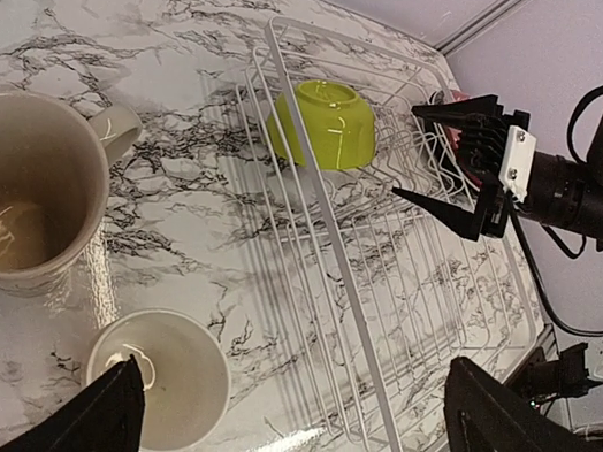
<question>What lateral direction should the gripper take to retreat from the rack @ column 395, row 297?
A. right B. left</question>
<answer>B.</answer>
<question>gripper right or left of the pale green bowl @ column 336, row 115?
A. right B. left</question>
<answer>B.</answer>
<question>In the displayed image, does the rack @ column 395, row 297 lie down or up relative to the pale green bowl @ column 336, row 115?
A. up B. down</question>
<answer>B.</answer>
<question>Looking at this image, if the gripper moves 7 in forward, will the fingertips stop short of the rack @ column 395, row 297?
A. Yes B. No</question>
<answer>A.</answer>
